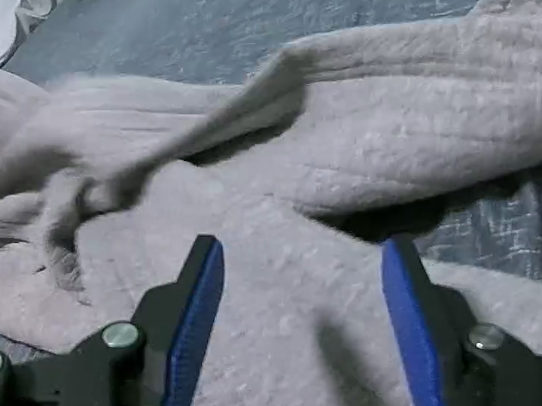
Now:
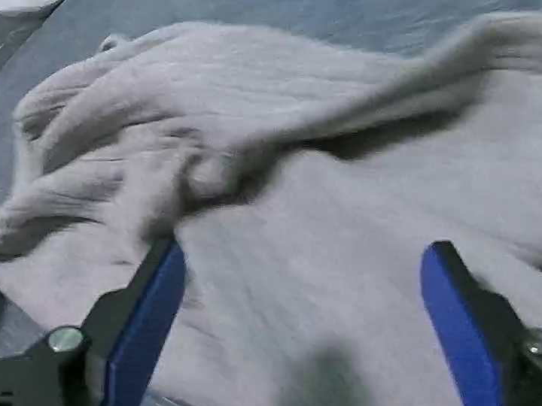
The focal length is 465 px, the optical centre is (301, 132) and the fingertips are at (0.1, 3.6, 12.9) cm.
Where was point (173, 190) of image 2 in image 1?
[74, 208]
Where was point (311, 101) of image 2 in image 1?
[165, 133]
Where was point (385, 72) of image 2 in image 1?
[219, 101]
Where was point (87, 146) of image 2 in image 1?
[11, 183]
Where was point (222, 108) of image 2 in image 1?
[103, 144]
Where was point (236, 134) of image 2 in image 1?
[113, 164]
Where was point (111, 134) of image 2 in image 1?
[28, 172]
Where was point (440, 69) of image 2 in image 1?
[260, 92]
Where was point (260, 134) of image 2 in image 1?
[129, 163]
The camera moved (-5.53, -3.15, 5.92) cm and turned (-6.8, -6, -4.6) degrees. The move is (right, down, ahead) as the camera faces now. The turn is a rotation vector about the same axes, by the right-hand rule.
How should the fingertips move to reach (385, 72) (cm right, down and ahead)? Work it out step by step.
Match in image 1: (219, 101)
Lens distortion: small
Corrected for the turn = (219, 101) rotated by (6.8, 6, 4.6) degrees = (273, 41)
Shift in x = 273 - 385 = -112 px
Pixels from centre = 273 - 301 = -28 px
Depth = (focal length * move right - pixels from centre * move ahead) / shift = (465 * (-5.53) - (-28) * 5.92) / (-112) = (-2571.45 - (-165.76)) / (-112) = -2405.69 / (-112) = 21.5 cm
Right of the camera = (x - centre x) * depth / focal length = (385 - 301) * 21.5 / 465 = 3.9 cm
Down from the camera = (y - centre y) * depth / focal length = (72 - 132) * 21.5 / 465 = -2.8 cm
Offset = (right, down, depth) - fingertips = (3.9, -2.8, 21.5) - (0.1, 3.6, 12.9) = (3.8, -6.4, 8.6) cm
Between the fingers? no
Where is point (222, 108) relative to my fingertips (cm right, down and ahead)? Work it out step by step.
Match in image 1: (103, 144)
Lens distortion: too large to triangulate
Depth: about 22.9 cm
Right of the camera = (x - centre x) * depth / focal length = (222 - 301) * 22.9 / 465 = -3.9 cm
Down from the camera = (y - centre y) * depth / focal length = (108 - 132) * 22.9 / 465 = -1.2 cm
Offset = (right, down, depth) - fingertips = (-3.9, -1.2, 22.9) - (0.1, 3.6, 12.9) = (-4.0, -4.8, 10.0) cm
Between the fingers? no
